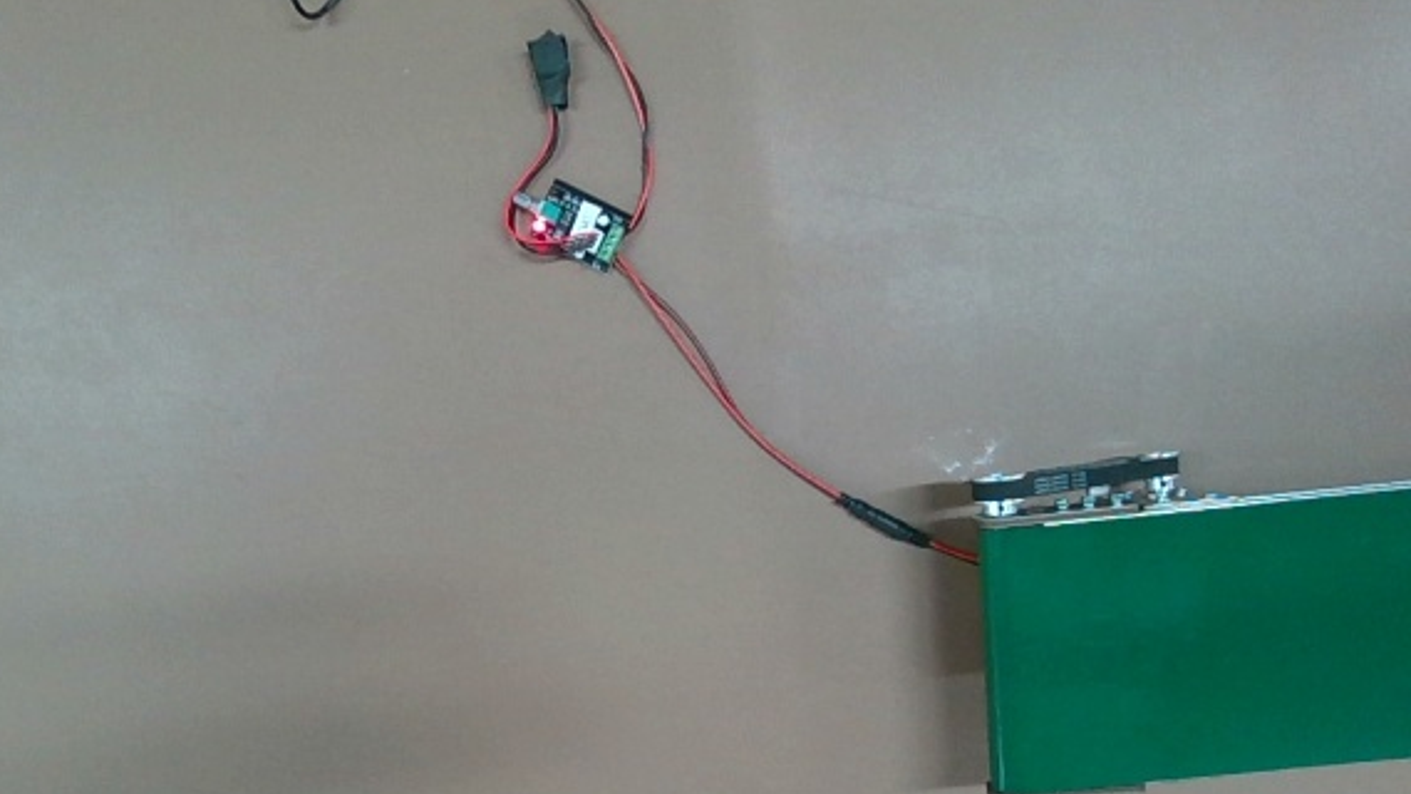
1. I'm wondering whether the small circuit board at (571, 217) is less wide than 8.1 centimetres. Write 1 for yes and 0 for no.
1
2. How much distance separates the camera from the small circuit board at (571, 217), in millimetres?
Approx. 537 millimetres.
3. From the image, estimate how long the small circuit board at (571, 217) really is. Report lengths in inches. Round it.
Approx. 2 inches.
